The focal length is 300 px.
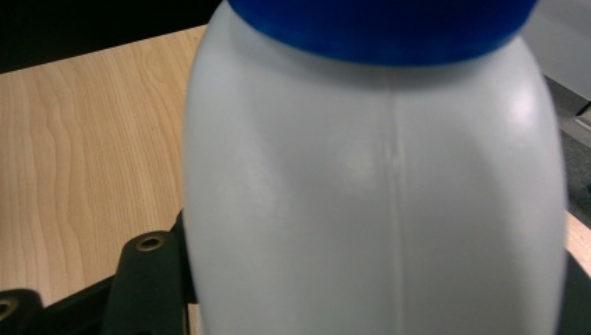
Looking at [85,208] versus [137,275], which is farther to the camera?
[85,208]

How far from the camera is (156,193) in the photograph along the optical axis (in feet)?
0.873

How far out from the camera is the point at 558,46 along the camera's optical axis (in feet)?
3.749

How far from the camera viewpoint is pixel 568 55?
1.130 meters

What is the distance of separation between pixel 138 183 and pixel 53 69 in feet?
0.778

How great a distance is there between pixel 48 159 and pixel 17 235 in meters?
0.079

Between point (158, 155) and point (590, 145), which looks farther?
point (590, 145)

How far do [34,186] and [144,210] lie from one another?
11.0 cm

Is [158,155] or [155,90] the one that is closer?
[158,155]

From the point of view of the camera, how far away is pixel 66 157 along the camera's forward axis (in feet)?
0.956

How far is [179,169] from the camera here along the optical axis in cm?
28.2

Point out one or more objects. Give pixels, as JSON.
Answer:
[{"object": "bottle", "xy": [377, 194]}]

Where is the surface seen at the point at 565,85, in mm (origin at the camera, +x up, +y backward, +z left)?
(322, -1175, -1060)

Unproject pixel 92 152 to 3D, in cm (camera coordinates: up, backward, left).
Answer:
(1.5, -29.4, 19.7)

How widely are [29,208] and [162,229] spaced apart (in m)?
0.121

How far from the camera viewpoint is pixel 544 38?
3.829 ft

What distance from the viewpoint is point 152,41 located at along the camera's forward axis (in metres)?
0.418

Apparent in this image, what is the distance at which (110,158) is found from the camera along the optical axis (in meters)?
0.290
